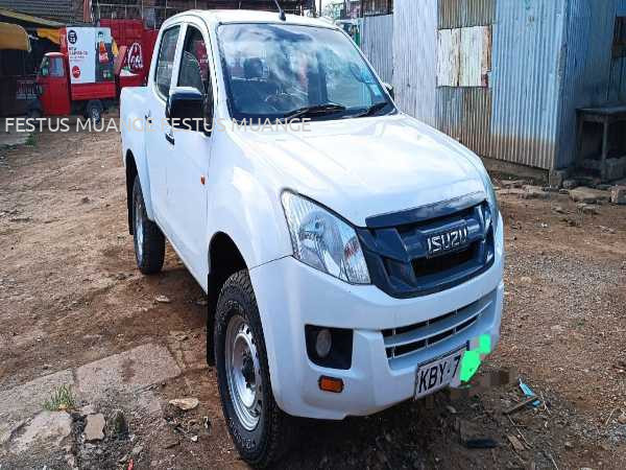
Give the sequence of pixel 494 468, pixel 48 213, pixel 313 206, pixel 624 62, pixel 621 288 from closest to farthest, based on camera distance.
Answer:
1. pixel 313 206
2. pixel 494 468
3. pixel 621 288
4. pixel 48 213
5. pixel 624 62

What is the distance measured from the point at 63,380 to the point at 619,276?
4661 mm

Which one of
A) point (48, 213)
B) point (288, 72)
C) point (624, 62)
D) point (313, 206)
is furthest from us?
point (624, 62)

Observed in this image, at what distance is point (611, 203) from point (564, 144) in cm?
146

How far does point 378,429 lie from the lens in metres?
3.12

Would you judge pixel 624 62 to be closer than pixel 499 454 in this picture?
No

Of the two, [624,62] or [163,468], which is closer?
[163,468]

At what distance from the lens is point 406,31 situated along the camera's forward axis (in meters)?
12.0

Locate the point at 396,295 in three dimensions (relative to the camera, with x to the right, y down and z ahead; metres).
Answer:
(0.34, 0.24, 2.38)

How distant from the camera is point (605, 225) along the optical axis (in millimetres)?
7008

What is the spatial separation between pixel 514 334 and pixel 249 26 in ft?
9.13

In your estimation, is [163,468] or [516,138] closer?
[163,468]

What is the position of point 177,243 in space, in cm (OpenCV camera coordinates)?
(-93, 6, 402)

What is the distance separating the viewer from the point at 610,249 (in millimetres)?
6086

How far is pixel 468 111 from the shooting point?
10.5 metres

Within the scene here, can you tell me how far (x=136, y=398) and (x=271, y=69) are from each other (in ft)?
6.99

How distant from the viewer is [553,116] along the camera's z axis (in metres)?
8.78

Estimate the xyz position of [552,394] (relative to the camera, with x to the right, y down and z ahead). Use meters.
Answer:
(1.43, 0.95, 3.49)

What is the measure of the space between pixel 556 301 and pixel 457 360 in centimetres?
247

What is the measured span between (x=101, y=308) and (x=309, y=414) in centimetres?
295

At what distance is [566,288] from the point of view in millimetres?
4988

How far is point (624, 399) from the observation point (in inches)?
136

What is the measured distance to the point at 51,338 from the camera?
434 cm
